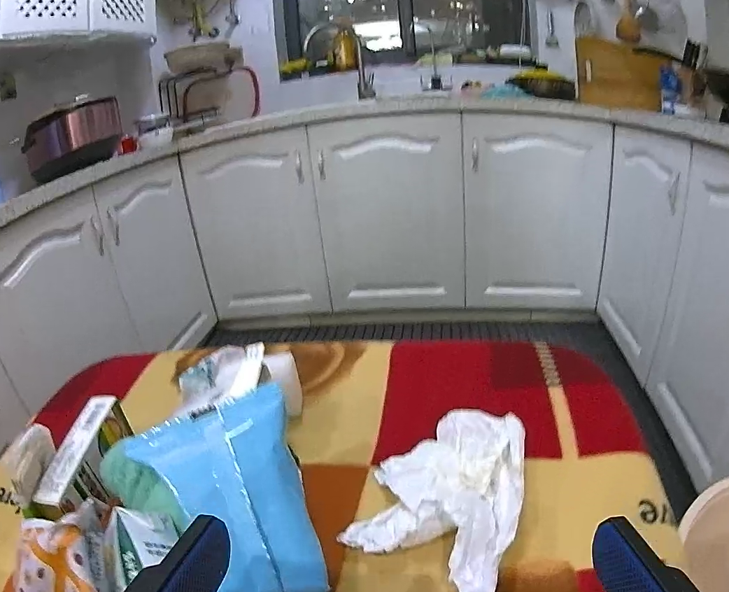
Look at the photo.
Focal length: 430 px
Operator: Compute the depth of the blue pack near 255,503 in camera coordinates. Report lengths in centimeters.
Robot: 17.3cm
Operator: does the spot at pixel 718,374 sit closer to the lens than the spot at pixel 259,194 does
True or false?
Robot: True
Operator: What distance separates the spot at pixel 718,374 from the blue pack near 255,503 in centimeters?
Robot: 84.5cm
Operator: Report the depth value at the spot at pixel 473,492. Report lengths in centimeters.
Robot: 19.5cm
Operator: Estimate the distance from the camera to the spot at pixel 220,581. Report lengths in centimeters.
Robot: 8.7cm
